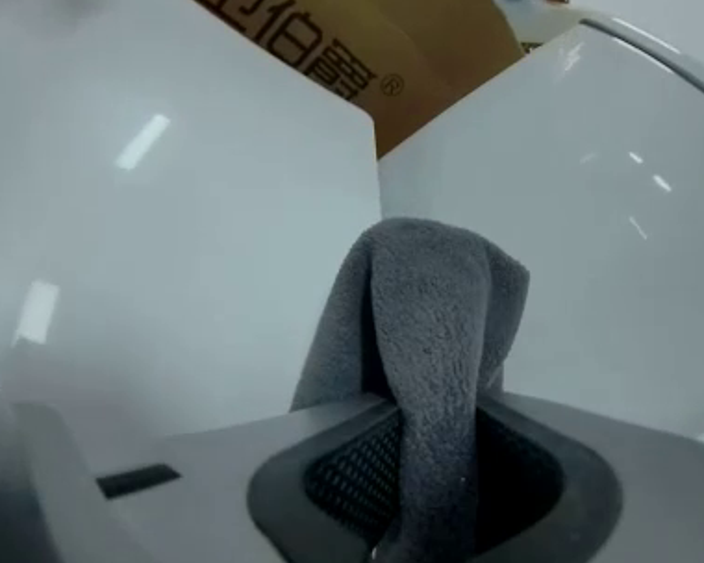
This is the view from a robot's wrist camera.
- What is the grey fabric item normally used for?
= wiping or drying things
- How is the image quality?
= somewhat soft, with bright glare spots
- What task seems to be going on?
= A gripper seems to be handling a grey cloth by a glossy white surface.
- Give me the range from the camera to the spot at (588,26). Use mm. Leave out the unit.
= 140
